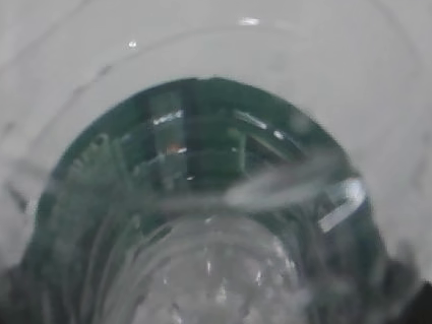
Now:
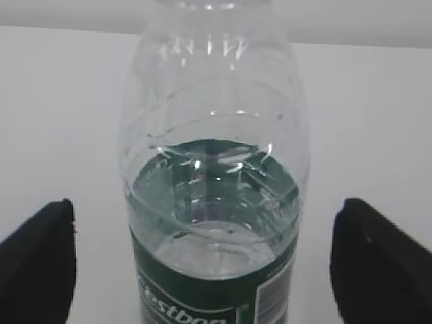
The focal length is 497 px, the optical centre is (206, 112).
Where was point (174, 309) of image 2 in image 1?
out of view
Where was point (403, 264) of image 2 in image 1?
on the gripper
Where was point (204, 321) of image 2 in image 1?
out of view
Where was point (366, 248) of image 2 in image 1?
on the gripper
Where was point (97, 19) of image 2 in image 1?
out of view
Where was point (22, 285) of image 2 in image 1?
on the gripper
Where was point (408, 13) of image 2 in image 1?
out of view
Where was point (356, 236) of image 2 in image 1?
on the gripper
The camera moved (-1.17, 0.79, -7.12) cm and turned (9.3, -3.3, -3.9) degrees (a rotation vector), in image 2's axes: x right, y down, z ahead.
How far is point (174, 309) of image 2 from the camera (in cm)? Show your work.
Same point in image 1: out of view, so can't triangulate
Depth: about 15.8 cm
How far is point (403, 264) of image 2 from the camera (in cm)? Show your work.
Same point in image 1: it moves with the camera, so can't triangulate
Depth: about 8.5 cm
